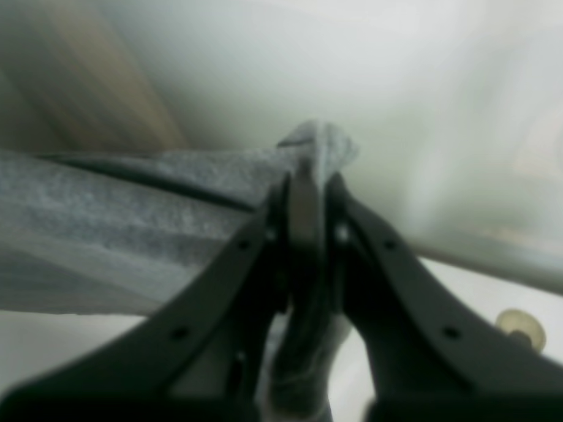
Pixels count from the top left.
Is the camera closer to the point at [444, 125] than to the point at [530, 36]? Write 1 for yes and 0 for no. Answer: 0
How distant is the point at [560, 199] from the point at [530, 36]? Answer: 23.6cm.
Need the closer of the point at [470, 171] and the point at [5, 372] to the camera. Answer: The point at [470, 171].
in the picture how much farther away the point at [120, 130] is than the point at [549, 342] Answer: 29.9cm.
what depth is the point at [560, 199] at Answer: 42.5cm.
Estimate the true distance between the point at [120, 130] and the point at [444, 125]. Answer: 63.2cm.
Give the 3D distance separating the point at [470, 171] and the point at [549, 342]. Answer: 27.1cm.
